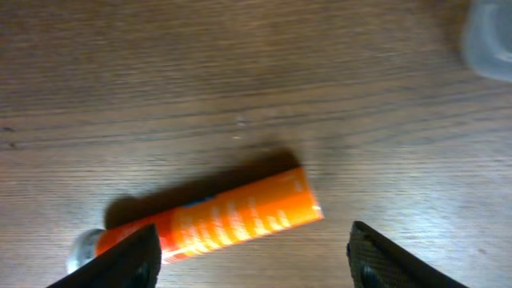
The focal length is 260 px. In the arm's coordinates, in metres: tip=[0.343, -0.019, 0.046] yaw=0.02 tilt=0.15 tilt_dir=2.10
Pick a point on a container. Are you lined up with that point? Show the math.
Container: pixel (490, 40)
Spot straight below the gripper: (260, 191)
Gap right in the image ≈ 0.103 m
Gap up in the image ≈ 0.071 m
Image right, in the arm's axes = (cos(yaw), sin(yaw)) = (cos(0.02), sin(0.02)) = (1.000, 0.020)
Image up, in the arm's axes = (-sin(yaw), cos(yaw)) = (-0.020, 1.000)
Move = gap right × image right + gap up × image up = 0.103 × (1.000, 0.020) + 0.071 × (-0.020, 1.000) = (0.102, 0.073) m
New position = tip + move = (0.343, -0.019) + (0.102, 0.073) = (0.445, 0.054) m
Length of the move = √(0.102² + 0.073²) = 0.125 m
Lined up (within 0.02 m)? 0.125 ≥ 0.02, so no
